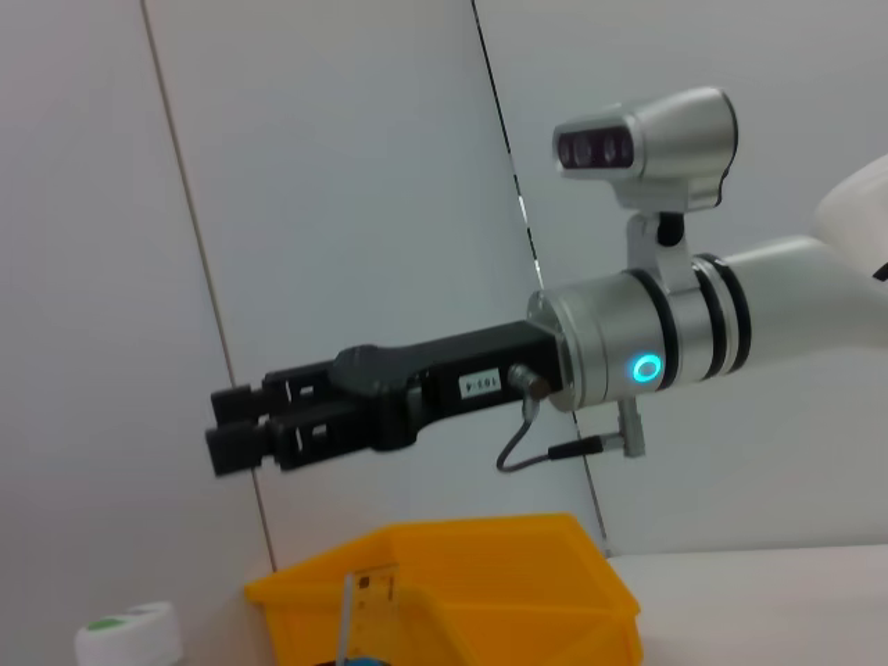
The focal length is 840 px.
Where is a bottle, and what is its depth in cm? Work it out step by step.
Position in the image: (140, 637)
Opposite edges: (77, 634), (179, 634)
Span in the image = 179 - 77 = 102 px
Physical span ≈ 3.2 cm
Depth = focal length · physical span / span in the image = 840 · 3.2 / 102 = 26.4 cm
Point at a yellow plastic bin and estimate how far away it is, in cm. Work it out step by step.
Position in the image: (519, 590)
Opposite edges: (247, 590), (626, 590)
Span in the image = 626 - 247 = 379 px
Physical span ≈ 25.1 cm
Depth = focal length · physical span / span in the image = 840 · 25.1 / 379 = 55.6 cm
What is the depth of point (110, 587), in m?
0.52
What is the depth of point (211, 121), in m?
0.64
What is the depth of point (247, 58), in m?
0.68
